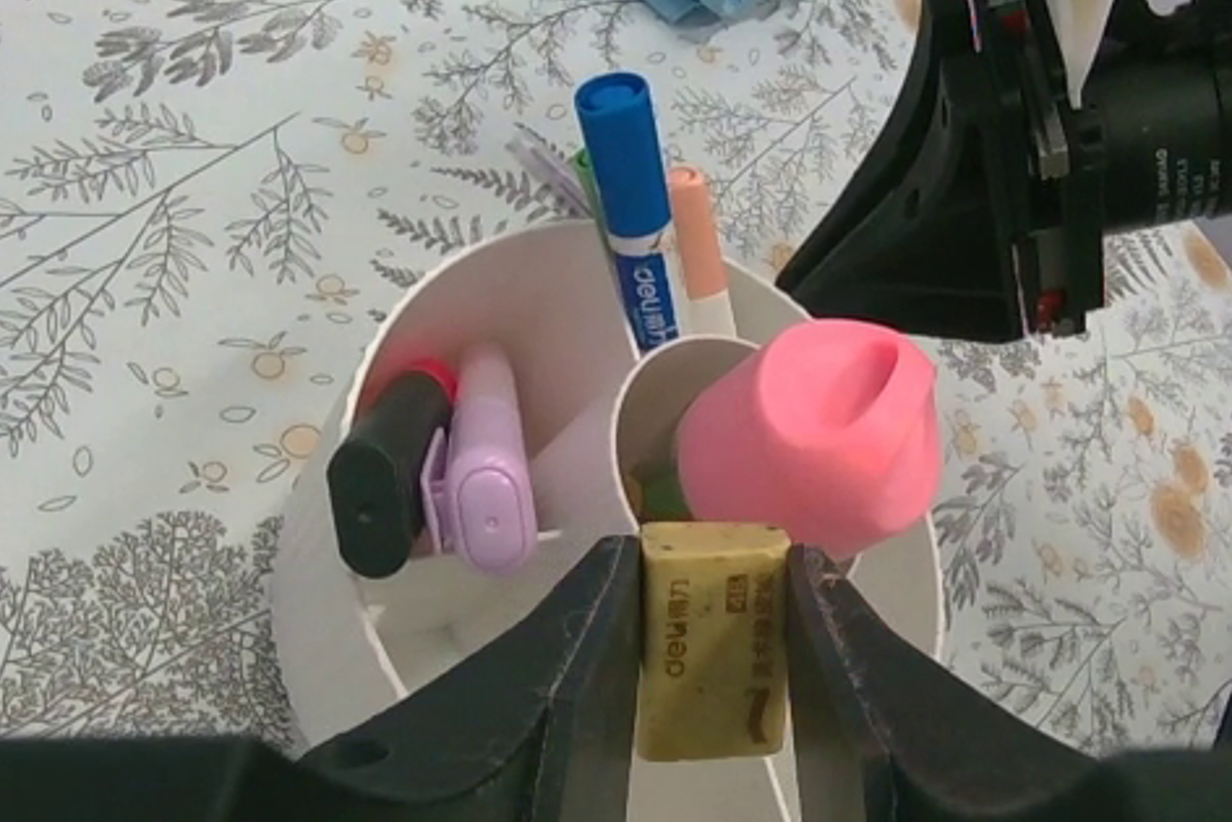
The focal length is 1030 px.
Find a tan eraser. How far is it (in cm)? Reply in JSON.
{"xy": [711, 643], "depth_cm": 14.1}
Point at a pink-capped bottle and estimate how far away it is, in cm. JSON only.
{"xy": [807, 434], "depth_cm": 17.0}
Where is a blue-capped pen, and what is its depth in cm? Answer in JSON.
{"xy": [617, 147], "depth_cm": 20.3}
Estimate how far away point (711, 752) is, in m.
0.146
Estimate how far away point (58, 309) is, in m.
0.261
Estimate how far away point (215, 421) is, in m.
0.271
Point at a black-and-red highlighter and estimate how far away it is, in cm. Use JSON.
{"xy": [385, 473], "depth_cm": 16.6}
